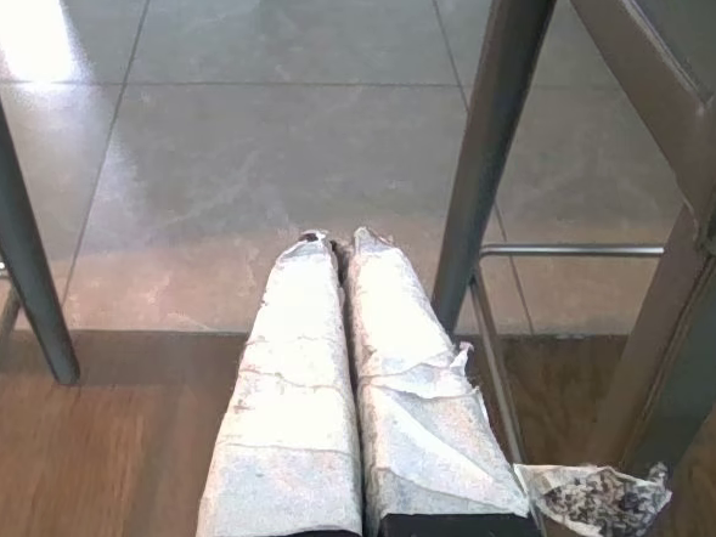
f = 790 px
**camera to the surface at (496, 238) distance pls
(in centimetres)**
118.6 cm.

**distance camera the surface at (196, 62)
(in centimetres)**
150.1 cm.

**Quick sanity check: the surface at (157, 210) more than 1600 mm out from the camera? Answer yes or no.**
No.

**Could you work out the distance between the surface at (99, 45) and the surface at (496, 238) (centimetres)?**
88.5 cm.

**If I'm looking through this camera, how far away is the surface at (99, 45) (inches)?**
60.2 in.

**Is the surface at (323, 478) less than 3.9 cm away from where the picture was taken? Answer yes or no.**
No.

